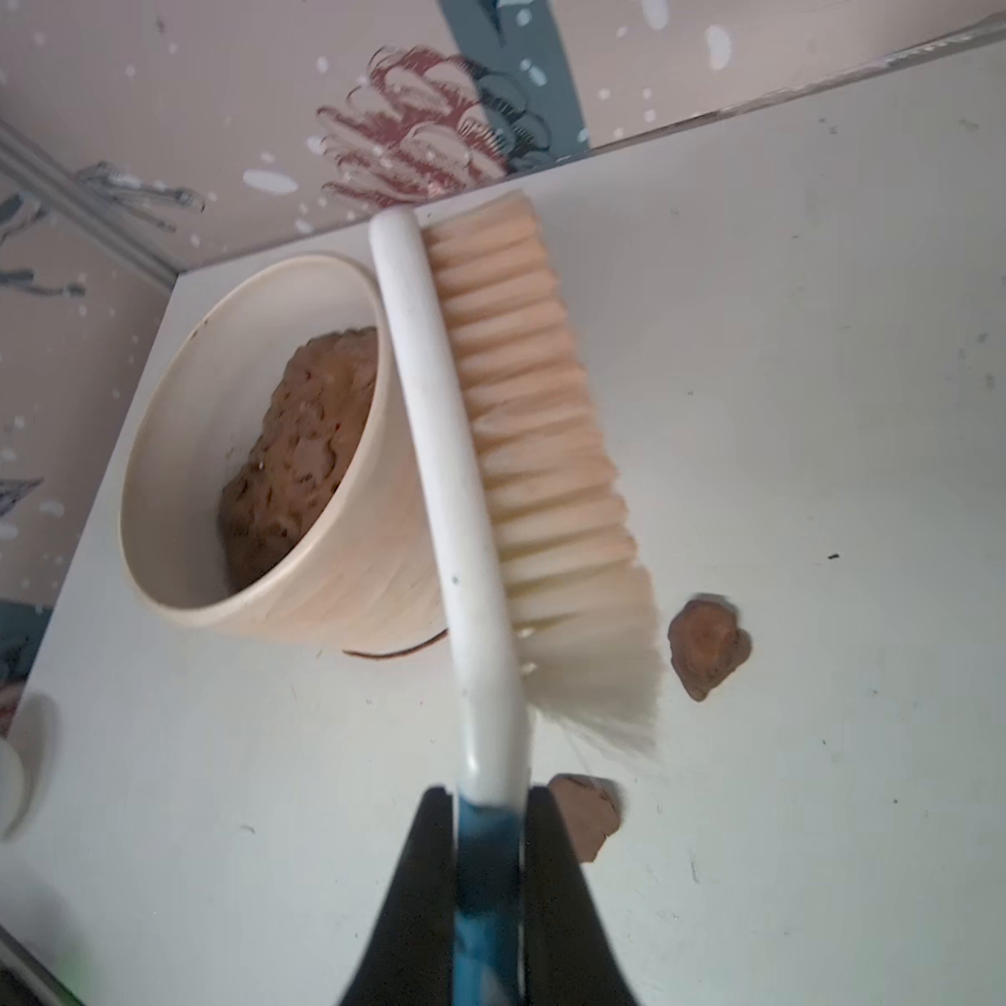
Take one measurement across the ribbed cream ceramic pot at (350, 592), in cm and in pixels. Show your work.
Actual span ≈ 20.7 cm
Opposite edges: (231, 292), (293, 640)
Apparent span = sqrt((293 - 231)^2 + (640 - 292)^2) = 353 px
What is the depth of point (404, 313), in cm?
9.2
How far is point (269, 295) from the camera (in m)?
0.353
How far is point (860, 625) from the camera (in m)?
0.290
